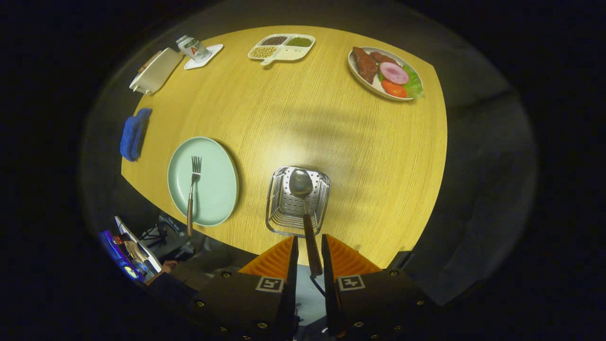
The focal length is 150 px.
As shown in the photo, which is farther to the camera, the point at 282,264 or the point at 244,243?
the point at 244,243

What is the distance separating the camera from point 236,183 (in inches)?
10.69

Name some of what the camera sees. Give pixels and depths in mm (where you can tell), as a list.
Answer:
- wire cutlery holder (279, 208)
- blue cloth (134, 135)
- round wooden table (331, 123): 287 mm
- spoon (301, 184): 279 mm
- cream box (156, 71)
- coaster (214, 52)

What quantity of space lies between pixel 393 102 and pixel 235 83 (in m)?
0.380

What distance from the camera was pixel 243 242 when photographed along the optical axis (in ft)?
1.033

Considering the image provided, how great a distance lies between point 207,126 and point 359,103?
34.8 cm

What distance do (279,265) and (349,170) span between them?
0.237 m

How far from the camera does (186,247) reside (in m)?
1.205

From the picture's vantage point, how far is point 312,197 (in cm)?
28.7

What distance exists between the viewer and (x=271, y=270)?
8.3 centimetres

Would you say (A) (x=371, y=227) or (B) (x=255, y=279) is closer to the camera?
(B) (x=255, y=279)

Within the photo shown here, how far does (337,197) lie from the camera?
28.9 cm

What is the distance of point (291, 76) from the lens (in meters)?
0.281

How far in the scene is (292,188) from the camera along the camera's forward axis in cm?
27.7

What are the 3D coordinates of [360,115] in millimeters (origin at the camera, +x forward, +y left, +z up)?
(284, -112, 146)

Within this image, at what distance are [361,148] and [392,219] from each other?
0.601 feet

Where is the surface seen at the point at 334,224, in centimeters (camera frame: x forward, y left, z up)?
(29.4, -5.4, -10.9)

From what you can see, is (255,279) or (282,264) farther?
(282,264)
